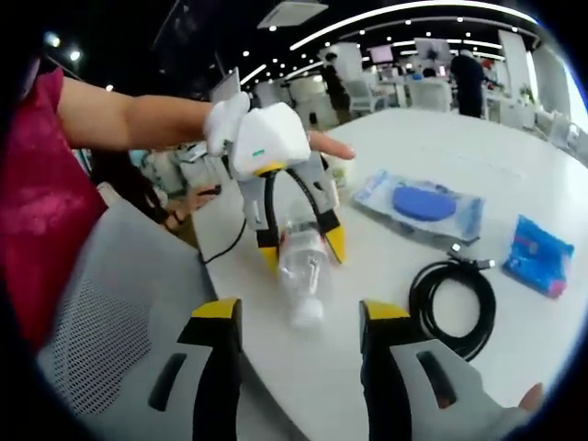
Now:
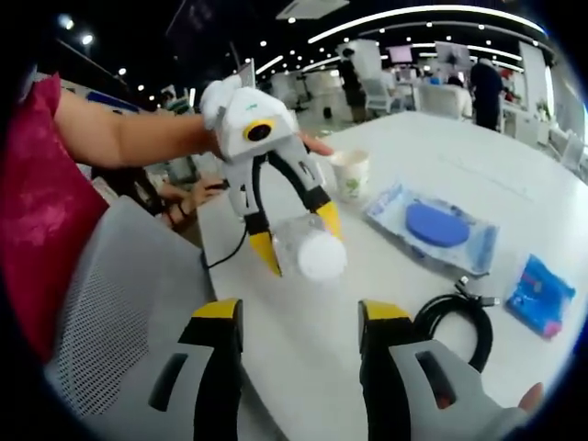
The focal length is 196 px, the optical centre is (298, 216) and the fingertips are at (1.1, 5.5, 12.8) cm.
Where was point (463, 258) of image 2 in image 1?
[452, 228]
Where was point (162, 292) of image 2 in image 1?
[162, 291]
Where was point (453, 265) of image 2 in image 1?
[443, 235]
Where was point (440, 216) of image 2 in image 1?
[426, 195]
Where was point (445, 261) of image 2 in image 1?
[434, 232]
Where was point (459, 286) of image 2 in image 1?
[452, 253]
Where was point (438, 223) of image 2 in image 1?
[425, 201]
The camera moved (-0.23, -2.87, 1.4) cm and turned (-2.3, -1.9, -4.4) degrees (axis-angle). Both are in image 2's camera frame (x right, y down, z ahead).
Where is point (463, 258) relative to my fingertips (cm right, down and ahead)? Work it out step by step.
In image 1: (452, 228)
Lens distortion: too large to triangulate
Depth by eye ≈ 17.3 cm
Right of the camera ≈ 20.4 cm
Down from the camera ≈ 5.2 cm
Offset = (right, down, depth) − fingertips = (20.4, 5.2, 17.3) − (1.1, 5.5, 12.8) = (19.3, -0.3, 4.5) cm
Between the fingers? no
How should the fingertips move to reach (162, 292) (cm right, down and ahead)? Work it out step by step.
In image 1: (162, 291)
Lens distortion: too large to triangulate
Depth by eye ≈ 19.9 cm
Right of the camera ≈ -18.1 cm
Down from the camera ≈ 10.1 cm
Offset = (right, down, depth) − fingertips = (-18.1, 10.1, 19.9) − (1.1, 5.5, 12.8) = (-19.2, 4.6, 7.1) cm
Between the fingers? no
